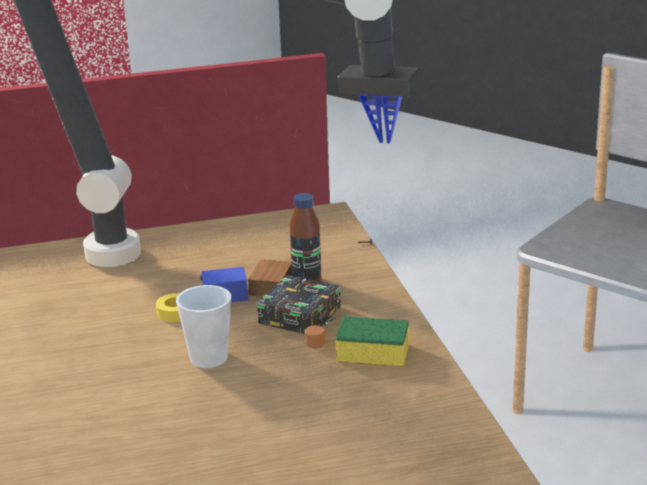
1. How far is the cylinder at 315,336 from where the picture was taken?
[A] 0.92 m
[B] 1.68 m
[B]
2. In three-dimensional space, how far apart are the box at 298,304 and the cylinder at 315,336?
[A] 0.18 m
[B] 0.11 m
[C] 0.07 m
[C]
3. The bottle at 305,239 is how far from the camera?
[A] 1.82 m
[B] 1.25 m
[A]
